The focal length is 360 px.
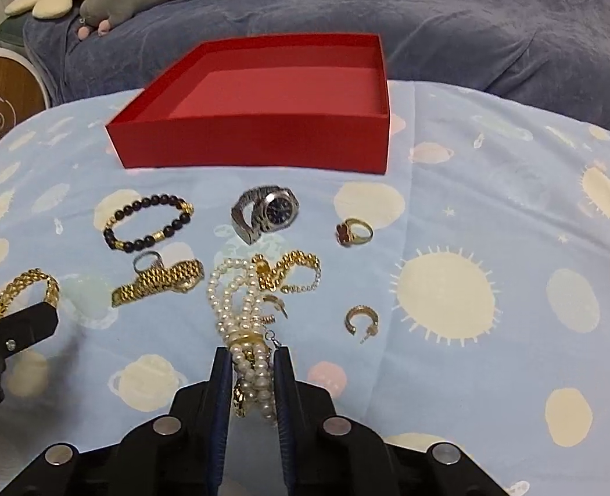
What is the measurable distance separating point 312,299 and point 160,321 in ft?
0.29

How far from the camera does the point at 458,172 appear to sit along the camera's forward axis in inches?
10.43

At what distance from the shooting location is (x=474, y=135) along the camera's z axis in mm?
297

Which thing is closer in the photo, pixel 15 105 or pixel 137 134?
pixel 137 134

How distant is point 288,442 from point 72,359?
16.7cm

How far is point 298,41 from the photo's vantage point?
0.41 meters

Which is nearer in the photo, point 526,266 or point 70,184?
point 526,266

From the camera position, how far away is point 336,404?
0.16m

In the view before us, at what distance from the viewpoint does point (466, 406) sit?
0.491ft

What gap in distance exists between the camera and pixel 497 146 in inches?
11.26

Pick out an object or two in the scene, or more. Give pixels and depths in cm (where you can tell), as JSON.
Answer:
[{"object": "hoop earring", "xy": [361, 320]}, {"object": "cloth-covered table", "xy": [512, 381], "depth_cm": 15.5}, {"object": "pearl bracelet", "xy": [243, 314]}, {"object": "ring", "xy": [354, 232]}, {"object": "chain", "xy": [291, 268]}, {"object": "beaded bracelet", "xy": [147, 222]}]

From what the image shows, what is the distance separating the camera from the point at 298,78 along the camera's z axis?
41.1 centimetres

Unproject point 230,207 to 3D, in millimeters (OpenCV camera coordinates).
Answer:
(-53, -30, 256)

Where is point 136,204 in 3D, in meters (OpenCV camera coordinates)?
(-0.132, -0.036, 0.261)

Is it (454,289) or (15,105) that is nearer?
(454,289)

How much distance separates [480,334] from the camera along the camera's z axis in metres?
0.17

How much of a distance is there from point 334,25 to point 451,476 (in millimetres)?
881

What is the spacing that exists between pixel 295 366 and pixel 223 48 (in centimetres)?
43.4
